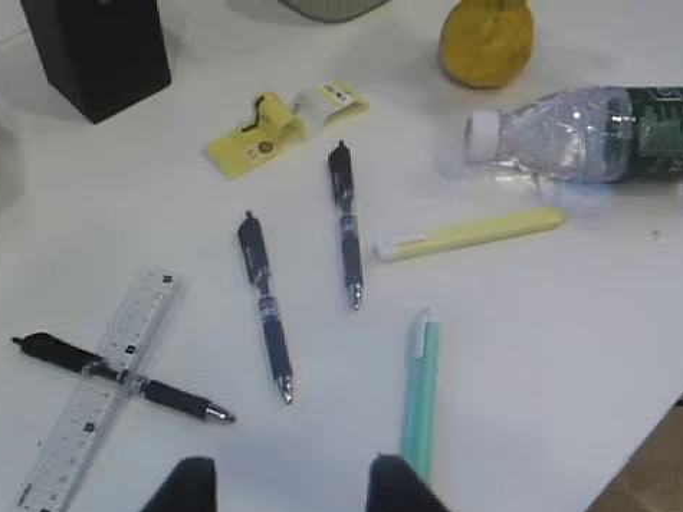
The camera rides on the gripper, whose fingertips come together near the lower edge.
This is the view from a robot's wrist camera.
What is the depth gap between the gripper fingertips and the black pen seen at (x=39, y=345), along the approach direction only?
Roughly 28.7 cm.
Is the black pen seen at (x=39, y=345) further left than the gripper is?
Yes.
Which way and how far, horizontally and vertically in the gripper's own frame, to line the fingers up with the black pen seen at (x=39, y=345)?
14.7 cm to the left; 9.2 cm down.
